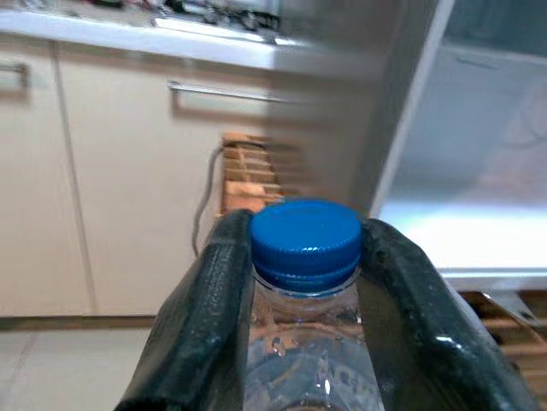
Query: Guess how far the surface at (137,107) is from the lens. [inches]
Result: 24.5 inches
Query: Could you work out the distance between the surface at (467,53) and the bottle at pixel (304,247), in inches?
Result: 17.3 inches
Query: What distance separates the surface at (137,107) from the surface at (473,55), in inches?
Result: 20.8 inches
Query: Give me the range from the camera to the bottle at pixel (304,247). [inches]
Result: 3.1 inches
Query: Tell me how far into the scene the surface at (244,244) sits, measured from the camera. [inches]
Result: 3.0 inches
Query: Tell me whether the surface at (467,53) is closer to the camera than the surface at (361,257). True or false?
Result: False
Query: Hey, which is nearer the camera, the surface at (473,55) or the surface at (40,117)?
Result: The surface at (473,55)
